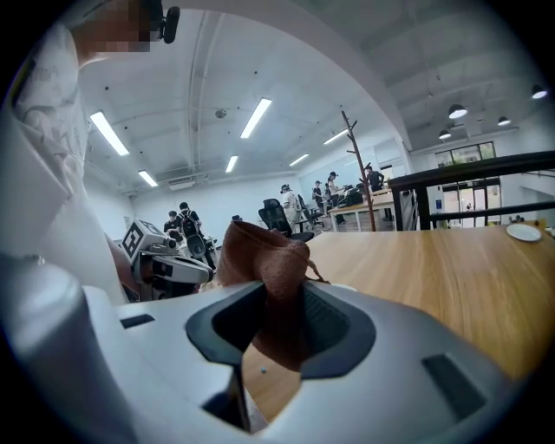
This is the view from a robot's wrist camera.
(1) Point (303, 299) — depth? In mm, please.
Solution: Approximately 85 millimeters.
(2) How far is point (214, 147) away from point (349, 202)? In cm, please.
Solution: Approximately 447.5 centimeters.
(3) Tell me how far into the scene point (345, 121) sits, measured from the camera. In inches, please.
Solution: Approximately 37.5 inches.
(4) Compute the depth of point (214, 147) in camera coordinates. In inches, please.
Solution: Approximately 152.7 inches.
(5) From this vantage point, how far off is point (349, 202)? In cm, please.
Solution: Approximately 178.4 centimeters.
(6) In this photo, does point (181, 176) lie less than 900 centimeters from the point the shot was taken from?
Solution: Yes.
